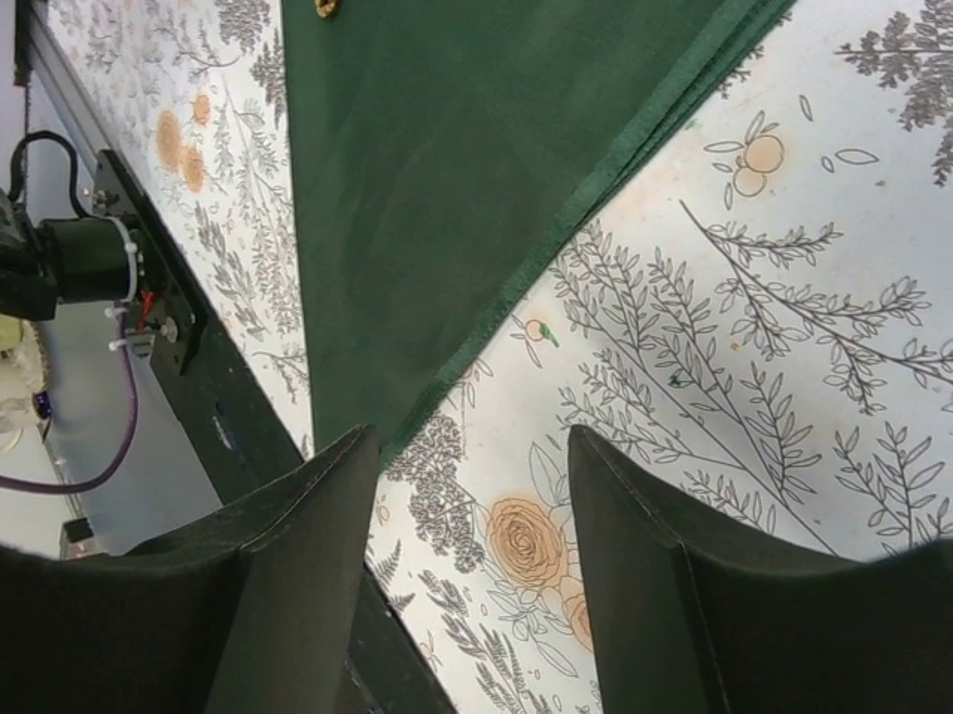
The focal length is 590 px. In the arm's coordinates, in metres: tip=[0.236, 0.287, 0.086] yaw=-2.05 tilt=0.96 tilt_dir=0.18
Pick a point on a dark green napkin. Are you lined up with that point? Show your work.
Dark green napkin: pixel (465, 130)
Going straight down, the gripper lands at: (611, 393)
Error right in the picture ≈ -0.063 m
Error up in the picture ≈ 0.095 m
Picture right, in the arm's axes = (cos(yaw), sin(yaw)) = (cos(-2.05), sin(-2.05)) = (-0.461, -0.887)
Picture up, in the arm's axes = (-sin(yaw), cos(yaw)) = (0.887, -0.461)
Move = error right × picture right + error up × picture up = -0.063 × (-0.461, -0.887) + 0.095 × (0.887, -0.461) = (0.113, 0.012) m
Goal = tip + move = (0.236, 0.287) + (0.113, 0.012) = (0.349, 0.299) m
Length of the move = √(0.113² + 0.012²) = 0.114 m
Lined up (within 0.02 m)? 0.114 ≥ 0.02, so no
